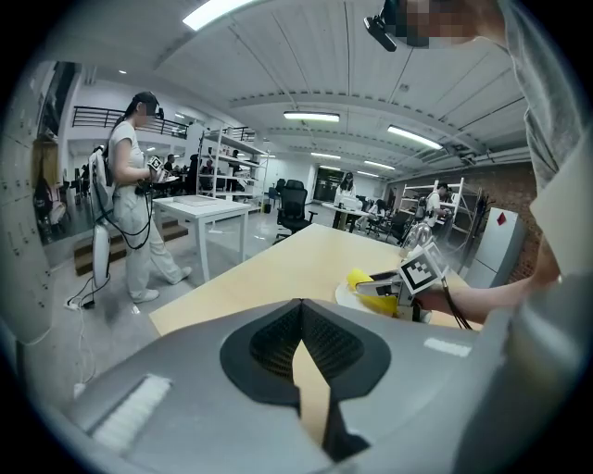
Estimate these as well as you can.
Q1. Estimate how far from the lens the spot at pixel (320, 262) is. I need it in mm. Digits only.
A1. 505

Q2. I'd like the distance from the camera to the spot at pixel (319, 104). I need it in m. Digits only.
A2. 2.091

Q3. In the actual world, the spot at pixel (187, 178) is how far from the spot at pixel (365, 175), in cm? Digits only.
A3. 584.5

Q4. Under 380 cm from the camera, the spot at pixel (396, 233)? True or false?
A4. true

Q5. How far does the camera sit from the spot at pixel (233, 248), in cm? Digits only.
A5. 203.8

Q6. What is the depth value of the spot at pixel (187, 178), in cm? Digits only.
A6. 283.5

